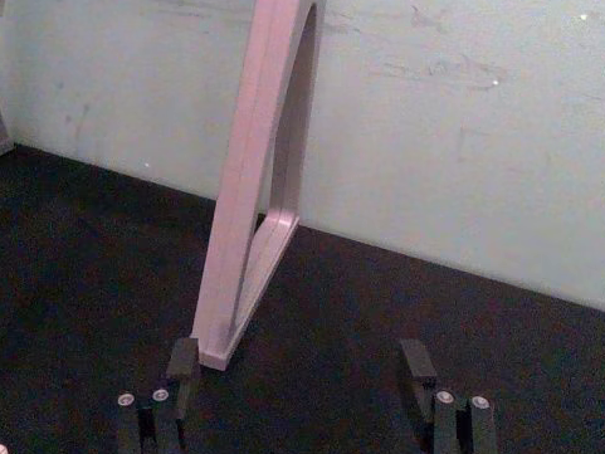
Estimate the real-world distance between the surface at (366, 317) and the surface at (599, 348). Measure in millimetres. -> Approximately 165 mm.
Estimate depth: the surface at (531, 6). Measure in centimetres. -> I'd estimate 31.5 cm.
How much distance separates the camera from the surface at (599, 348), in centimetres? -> Around 35.8 cm.
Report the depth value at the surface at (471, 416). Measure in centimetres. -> 13.6 cm from the camera.
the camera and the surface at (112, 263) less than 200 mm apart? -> Nope.
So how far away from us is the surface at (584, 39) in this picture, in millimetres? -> The surface at (584, 39) sits about 318 mm away.
